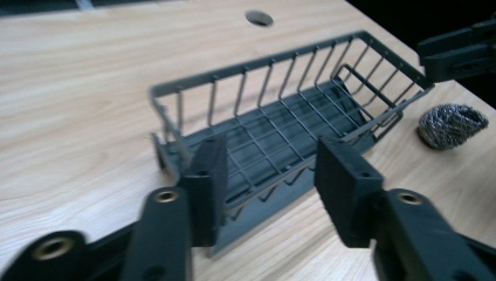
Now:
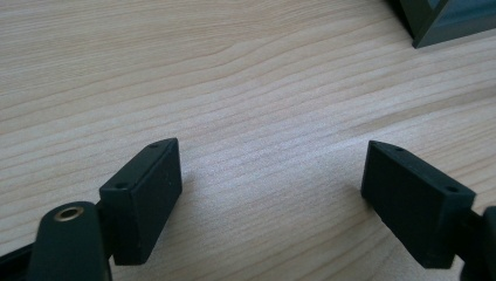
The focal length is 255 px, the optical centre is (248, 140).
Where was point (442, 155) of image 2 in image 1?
out of view
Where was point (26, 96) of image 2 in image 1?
out of view
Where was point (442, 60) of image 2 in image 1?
[234, 260]
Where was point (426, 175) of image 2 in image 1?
on the gripper
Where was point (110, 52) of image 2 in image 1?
out of view
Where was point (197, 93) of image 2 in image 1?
out of view
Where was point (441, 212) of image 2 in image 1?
on the gripper
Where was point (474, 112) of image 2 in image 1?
out of view
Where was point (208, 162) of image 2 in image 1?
out of view
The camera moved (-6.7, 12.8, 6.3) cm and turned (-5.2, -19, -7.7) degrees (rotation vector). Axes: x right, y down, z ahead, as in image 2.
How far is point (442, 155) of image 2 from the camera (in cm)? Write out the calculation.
Same point in image 1: out of view, so can't triangulate
Depth by eye ≈ 11.8 cm
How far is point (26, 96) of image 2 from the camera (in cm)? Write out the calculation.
Same point in image 1: out of view, so can't triangulate
Depth by eye ≈ 13.4 cm
